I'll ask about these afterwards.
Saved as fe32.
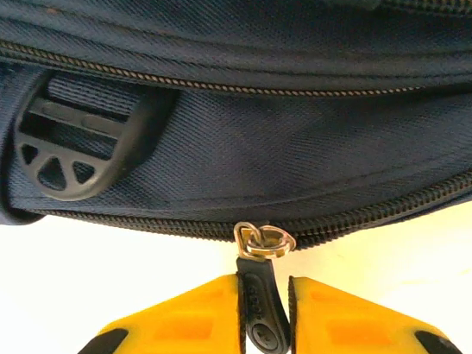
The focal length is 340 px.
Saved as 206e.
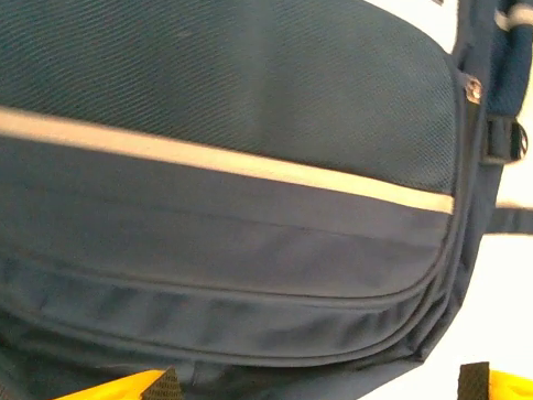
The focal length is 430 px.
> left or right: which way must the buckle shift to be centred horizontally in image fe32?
right
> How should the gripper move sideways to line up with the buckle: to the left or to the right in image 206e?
right
